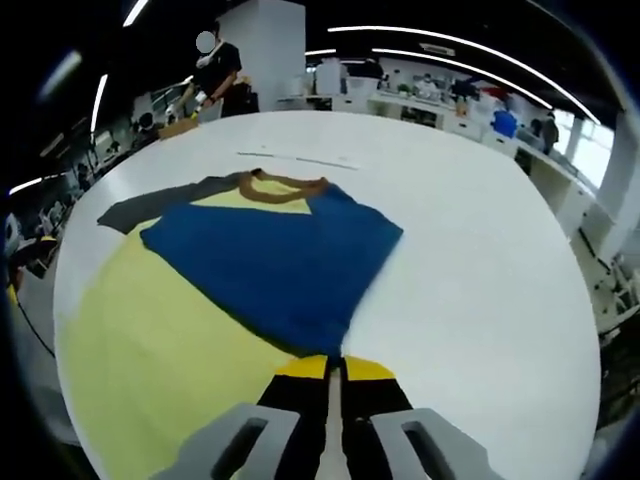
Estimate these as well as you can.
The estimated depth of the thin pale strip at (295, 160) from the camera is 36.0 cm.
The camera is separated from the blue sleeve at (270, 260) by 17.9 cm.
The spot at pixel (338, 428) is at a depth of 9.6 cm.
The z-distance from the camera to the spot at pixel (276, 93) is 202.9 cm.
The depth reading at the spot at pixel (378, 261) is 18.0 cm.
